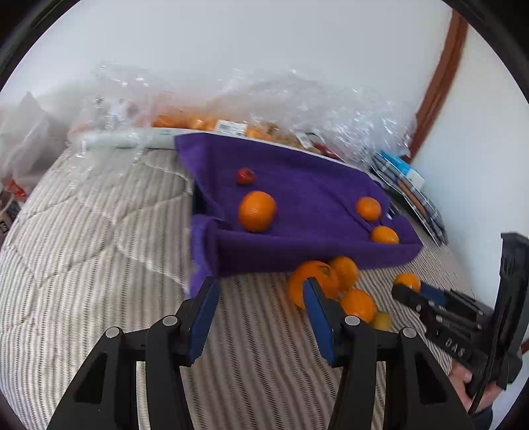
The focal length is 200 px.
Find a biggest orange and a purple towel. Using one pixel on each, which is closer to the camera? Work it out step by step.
Biggest orange: at (258, 208), depth ≈ 18.2 cm
Purple towel: at (316, 223), depth ≈ 24.7 cm
Comparison: 18.2 < 24.7
Closer: biggest orange
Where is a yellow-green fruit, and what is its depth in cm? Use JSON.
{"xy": [381, 321], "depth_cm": 15.2}
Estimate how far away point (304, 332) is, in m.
0.146
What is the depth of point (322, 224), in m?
0.248
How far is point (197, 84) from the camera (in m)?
0.328
